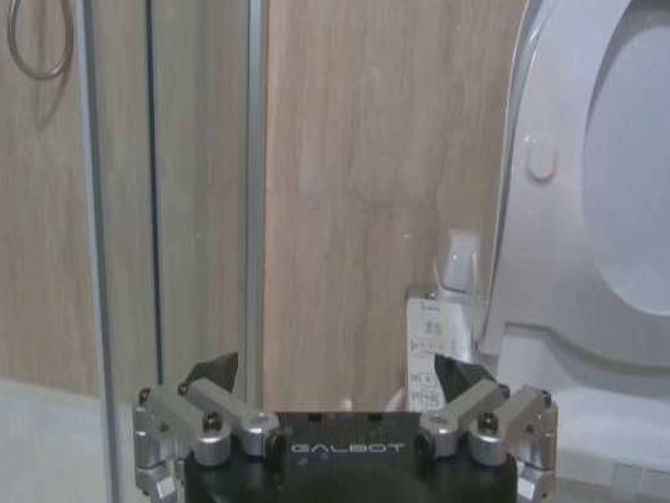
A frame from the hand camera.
Is the separation between pixel (x=475, y=115) and the camera under 30 cm? Return a boolean. Answer: false
Work out how far pixel (x=18, y=444) is from pixel (x=104, y=226). Give it in cm. Answer: 75.4
depth from camera for pixel (x=435, y=237)
Give it in cm. Answer: 87.8
Is pixel (x=204, y=128) nearer to the point the photo was taken from than pixel (x=18, y=444)? Return a boolean. Answer: true
Estimate, in the real 3D scene, the distance from pixel (x=475, y=115) to pixel (x=378, y=242). Give it in cm. Answer: 27.4
Report the depth value at pixel (x=494, y=110). Give it in cm. Answer: 81.2
